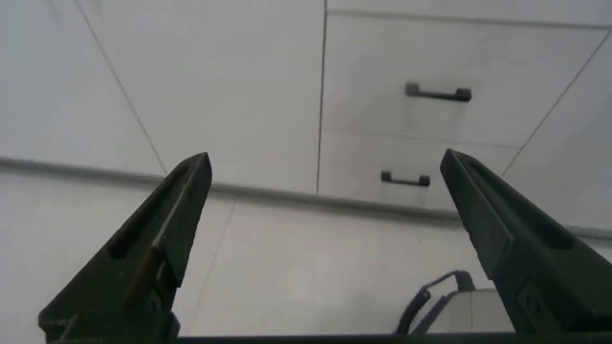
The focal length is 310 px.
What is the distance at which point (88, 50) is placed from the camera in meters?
0.505

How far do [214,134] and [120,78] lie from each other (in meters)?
0.186

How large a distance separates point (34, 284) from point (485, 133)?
0.972 meters

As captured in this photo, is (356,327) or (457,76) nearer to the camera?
(457,76)

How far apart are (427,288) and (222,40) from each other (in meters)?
0.632

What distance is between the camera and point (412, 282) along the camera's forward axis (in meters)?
0.680

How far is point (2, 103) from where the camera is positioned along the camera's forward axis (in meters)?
0.628

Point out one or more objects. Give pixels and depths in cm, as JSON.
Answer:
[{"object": "floor", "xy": [316, 258], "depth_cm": 71.0}]

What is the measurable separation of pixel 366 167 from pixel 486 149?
0.213 meters

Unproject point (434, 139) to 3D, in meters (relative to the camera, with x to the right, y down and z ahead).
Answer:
(0.228, -0.062, 0.538)

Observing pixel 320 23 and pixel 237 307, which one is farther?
pixel 237 307

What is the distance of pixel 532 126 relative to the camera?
1.621 feet

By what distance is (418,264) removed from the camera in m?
0.707

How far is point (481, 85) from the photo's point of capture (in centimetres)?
45.3

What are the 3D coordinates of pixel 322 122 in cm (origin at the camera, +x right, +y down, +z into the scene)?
(3.3, -9.1, 54.7)

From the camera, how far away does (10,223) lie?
2.528ft

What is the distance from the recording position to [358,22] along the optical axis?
0.414 metres
